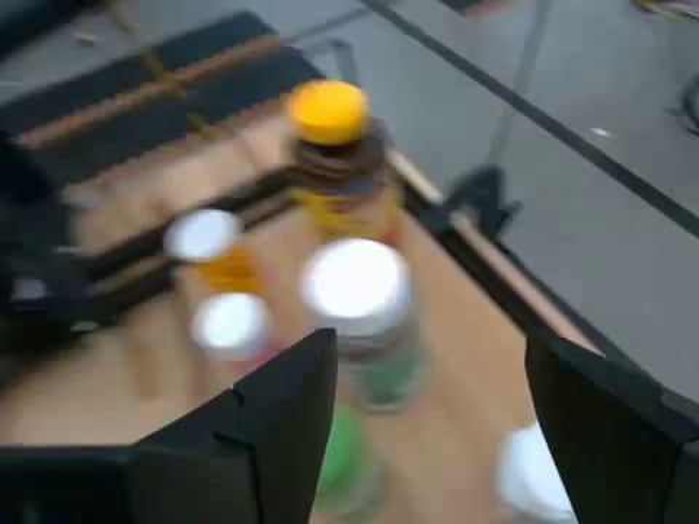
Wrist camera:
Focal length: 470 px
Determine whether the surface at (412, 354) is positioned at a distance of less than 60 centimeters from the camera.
Yes.
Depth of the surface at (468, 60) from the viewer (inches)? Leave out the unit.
84
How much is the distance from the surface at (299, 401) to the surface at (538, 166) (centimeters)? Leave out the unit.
174
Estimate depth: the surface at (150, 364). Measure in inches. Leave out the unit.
17
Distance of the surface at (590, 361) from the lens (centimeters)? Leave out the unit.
8
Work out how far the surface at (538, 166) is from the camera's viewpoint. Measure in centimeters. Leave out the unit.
164
